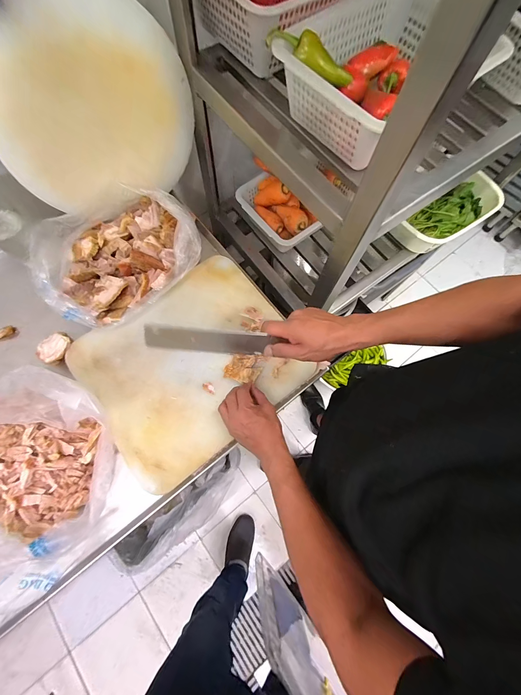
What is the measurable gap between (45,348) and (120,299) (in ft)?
0.547

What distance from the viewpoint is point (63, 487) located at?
448 millimetres

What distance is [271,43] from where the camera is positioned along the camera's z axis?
0.374m

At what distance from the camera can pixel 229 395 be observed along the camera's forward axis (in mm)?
487

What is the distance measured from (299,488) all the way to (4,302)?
2.330ft

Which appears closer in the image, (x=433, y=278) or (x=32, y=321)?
(x=32, y=321)

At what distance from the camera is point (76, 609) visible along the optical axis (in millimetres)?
1068

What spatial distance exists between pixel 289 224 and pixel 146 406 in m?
0.579

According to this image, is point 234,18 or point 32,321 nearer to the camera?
point 234,18

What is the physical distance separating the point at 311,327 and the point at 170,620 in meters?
1.375

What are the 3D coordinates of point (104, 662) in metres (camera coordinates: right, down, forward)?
(-0.602, 1.212, 1.036)

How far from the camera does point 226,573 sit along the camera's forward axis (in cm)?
97.5

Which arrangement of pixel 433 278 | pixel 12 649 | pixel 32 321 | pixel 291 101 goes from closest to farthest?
pixel 291 101 → pixel 32 321 → pixel 12 649 → pixel 433 278

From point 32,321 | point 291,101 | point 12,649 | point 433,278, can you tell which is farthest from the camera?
point 433,278

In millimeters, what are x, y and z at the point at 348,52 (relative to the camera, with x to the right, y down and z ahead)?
(151, -508, 463)

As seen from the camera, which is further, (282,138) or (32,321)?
(32,321)

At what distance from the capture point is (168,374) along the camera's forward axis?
529 millimetres

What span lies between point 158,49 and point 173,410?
0.622 m

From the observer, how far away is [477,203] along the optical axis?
0.867 meters

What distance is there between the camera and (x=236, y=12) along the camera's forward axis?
425 millimetres

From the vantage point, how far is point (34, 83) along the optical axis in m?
0.428

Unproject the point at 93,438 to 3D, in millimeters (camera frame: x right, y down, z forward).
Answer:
(-290, 158, 467)

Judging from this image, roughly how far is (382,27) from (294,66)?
10.44 inches
